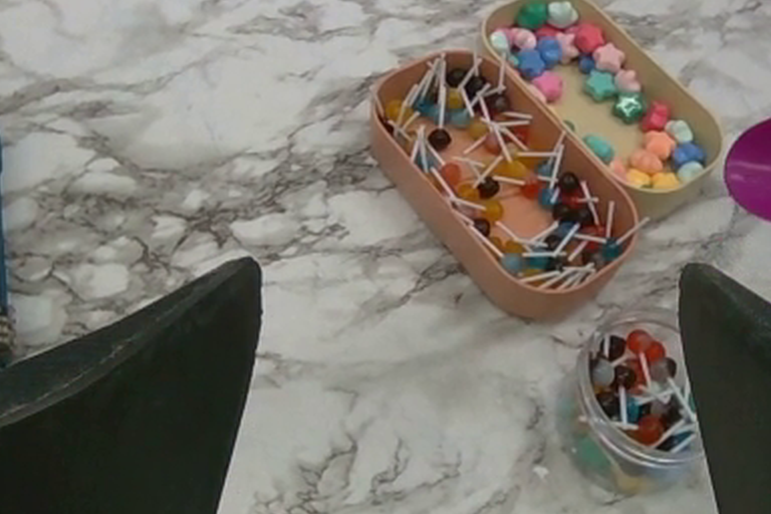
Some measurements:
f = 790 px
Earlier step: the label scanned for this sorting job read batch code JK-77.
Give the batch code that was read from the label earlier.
The batch code was JK-77.
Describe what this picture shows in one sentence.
Between two dark gripper fingers, a marbled surface holds two oblong trays and a clear jar filled with small colorful lollipop-like pieces and star-shaped beads.
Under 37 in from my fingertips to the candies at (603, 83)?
Yes.
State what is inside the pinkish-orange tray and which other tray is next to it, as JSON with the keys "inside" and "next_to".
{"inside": "small colorful balls on white sticks, like tiny lollipops", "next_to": "a cream-colored tray"}
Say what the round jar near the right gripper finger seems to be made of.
It seems to be made of clear plastic or glass.
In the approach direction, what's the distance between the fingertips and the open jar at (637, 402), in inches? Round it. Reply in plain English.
The approach depth from the fingertips to the open jar at (637, 402) is about 4 in.
